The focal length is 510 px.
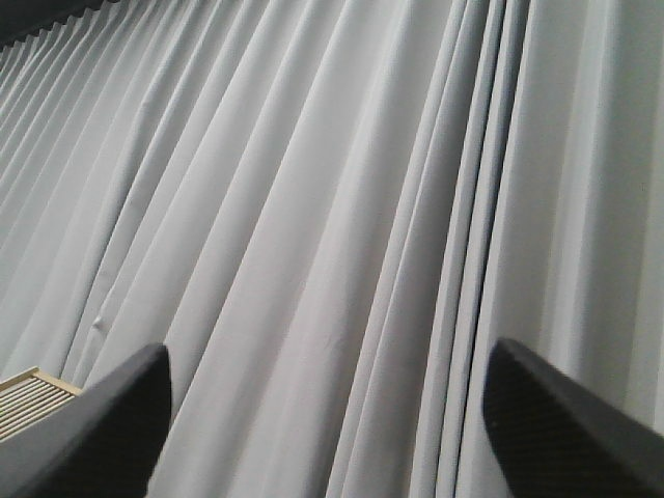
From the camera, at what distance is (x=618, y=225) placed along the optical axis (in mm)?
652

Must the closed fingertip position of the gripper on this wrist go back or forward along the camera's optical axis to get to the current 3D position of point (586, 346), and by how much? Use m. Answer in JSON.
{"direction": "forward", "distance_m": 0.486}

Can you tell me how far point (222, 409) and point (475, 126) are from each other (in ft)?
2.042

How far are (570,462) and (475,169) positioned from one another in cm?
73.5

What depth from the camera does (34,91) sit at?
2159 mm

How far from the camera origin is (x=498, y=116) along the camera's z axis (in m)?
0.774

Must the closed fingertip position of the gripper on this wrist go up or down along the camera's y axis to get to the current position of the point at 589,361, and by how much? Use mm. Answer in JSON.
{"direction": "down", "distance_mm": 112}

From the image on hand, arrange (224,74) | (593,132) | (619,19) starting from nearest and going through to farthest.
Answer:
1. (593,132)
2. (619,19)
3. (224,74)

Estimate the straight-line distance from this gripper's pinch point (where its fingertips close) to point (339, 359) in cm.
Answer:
69.0

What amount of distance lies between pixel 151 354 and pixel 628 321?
25.34 inches

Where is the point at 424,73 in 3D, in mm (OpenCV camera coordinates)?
(167, -311, 961)

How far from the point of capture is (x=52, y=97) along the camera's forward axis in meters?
2.020

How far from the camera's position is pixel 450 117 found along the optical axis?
838 millimetres

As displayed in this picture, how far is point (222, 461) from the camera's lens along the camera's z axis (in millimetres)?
839

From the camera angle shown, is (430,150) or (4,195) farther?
(4,195)

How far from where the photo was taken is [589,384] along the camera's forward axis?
59.1 centimetres

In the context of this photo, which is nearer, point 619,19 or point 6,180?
point 619,19

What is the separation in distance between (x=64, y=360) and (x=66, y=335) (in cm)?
6.2

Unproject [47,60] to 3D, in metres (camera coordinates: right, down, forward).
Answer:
(-1.251, -0.769, 2.220)

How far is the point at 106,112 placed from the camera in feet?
5.670

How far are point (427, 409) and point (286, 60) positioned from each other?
814mm

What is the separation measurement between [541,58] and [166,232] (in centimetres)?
84.4

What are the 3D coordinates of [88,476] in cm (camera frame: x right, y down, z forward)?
(-3.6, 3.5, 7.4)

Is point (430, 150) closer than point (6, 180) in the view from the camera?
Yes

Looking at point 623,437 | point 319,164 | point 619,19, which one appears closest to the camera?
point 623,437

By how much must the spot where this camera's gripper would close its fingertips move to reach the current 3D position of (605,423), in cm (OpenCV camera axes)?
(4.1, -0.3, -3.8)

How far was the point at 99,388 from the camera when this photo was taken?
0.296 feet
